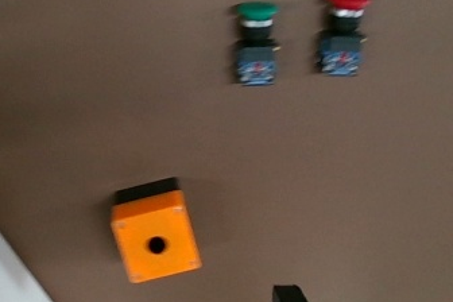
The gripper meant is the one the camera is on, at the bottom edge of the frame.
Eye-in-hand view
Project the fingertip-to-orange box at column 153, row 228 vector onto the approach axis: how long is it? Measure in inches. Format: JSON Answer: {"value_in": 13.9}
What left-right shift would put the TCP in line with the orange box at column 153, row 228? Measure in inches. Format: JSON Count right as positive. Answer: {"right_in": 0.5}
